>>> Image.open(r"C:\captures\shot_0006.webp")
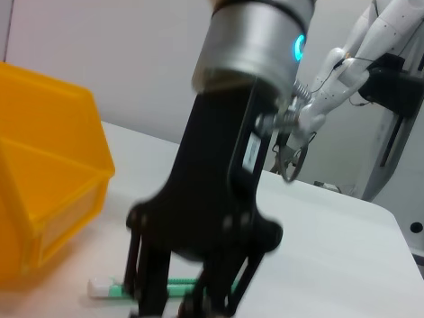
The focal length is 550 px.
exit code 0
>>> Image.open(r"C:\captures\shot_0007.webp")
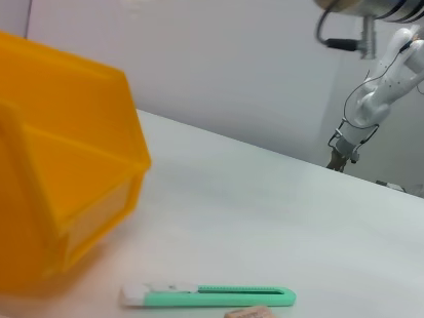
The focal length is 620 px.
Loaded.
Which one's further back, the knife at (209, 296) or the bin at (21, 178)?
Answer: knife
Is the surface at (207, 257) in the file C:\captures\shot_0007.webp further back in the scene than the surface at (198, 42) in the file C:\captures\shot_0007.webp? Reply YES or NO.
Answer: NO.
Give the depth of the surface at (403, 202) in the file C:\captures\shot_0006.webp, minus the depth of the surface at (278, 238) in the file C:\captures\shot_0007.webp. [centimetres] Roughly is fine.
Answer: 149
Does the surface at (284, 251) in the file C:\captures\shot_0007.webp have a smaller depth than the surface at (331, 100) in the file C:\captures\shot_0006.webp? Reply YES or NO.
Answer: YES.
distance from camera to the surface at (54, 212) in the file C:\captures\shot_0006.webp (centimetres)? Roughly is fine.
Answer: 36
